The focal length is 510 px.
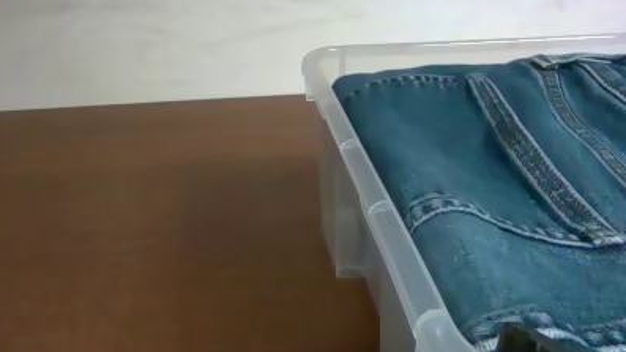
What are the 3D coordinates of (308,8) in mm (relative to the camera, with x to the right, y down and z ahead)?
(-7, -189, 582)

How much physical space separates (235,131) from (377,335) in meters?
0.293

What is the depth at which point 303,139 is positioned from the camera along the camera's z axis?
0.535 metres

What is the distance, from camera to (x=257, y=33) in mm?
586

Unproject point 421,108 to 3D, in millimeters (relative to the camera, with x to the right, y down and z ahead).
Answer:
(59, -38, 292)

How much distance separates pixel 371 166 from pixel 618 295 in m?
0.100

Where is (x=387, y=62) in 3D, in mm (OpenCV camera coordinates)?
(51, -81, 372)

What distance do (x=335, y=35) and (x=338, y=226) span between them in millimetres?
324

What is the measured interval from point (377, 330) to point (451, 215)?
0.146 meters

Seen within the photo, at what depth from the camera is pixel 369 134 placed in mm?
265

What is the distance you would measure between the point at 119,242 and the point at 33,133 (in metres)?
0.237

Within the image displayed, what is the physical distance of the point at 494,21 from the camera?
2.075ft

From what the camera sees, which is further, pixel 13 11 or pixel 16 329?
pixel 13 11

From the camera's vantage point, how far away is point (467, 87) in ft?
1.029

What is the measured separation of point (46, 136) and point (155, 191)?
178 millimetres

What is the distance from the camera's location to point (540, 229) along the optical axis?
0.720 feet

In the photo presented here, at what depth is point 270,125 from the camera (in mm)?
562

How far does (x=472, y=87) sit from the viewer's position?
31.3cm

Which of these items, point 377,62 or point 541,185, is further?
point 377,62

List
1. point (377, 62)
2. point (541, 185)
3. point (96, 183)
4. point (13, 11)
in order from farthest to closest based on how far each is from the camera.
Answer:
point (13, 11) > point (96, 183) > point (377, 62) > point (541, 185)

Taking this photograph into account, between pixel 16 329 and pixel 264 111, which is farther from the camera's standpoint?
pixel 264 111

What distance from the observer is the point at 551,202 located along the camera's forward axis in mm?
238

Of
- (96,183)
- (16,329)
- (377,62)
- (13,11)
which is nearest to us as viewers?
(16,329)
